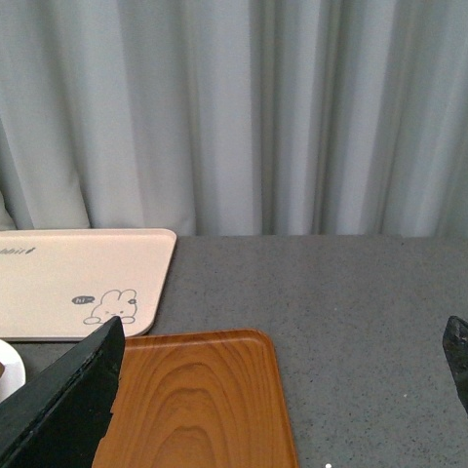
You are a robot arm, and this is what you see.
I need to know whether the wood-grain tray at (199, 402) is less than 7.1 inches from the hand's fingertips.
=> Nope
